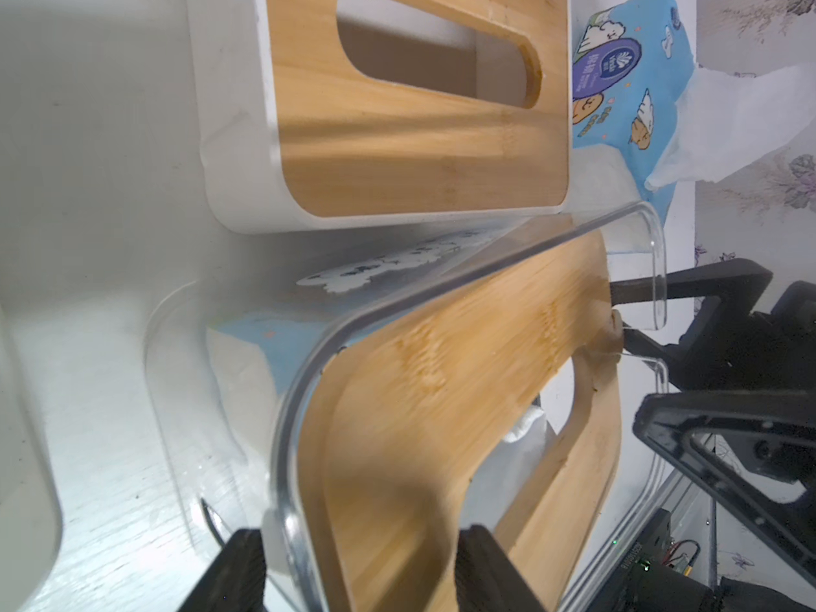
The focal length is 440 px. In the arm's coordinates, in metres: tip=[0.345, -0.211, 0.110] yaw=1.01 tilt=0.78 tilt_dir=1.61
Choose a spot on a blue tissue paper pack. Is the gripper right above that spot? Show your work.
Blue tissue paper pack: pixel (634, 53)
Going straight down, the gripper lands at: (365, 546)
Error right in the image ≈ 0.261 m
Error up in the image ≈ 0.189 m
Image right, in the arm's axes = (cos(yaw), sin(yaw)) = (cos(1.01), sin(1.01)) = (0.532, 0.847)
Image up, in the arm's axes = (-sin(yaw), cos(yaw)) = (-0.847, 0.532)
Move = error right × image right + error up × image up = 0.261 × (0.532, 0.847) + 0.189 × (-0.847, 0.532) = (-0.021, 0.322) m
Goal = tip + move = (0.345, -0.211) + (-0.021, 0.322) = (0.324, 0.111) m
Length of the move = √((-0.021)² + 0.322²) = 0.323 m
Lined up (within 0.02 m)? 0.323 ≥ 0.02, so no
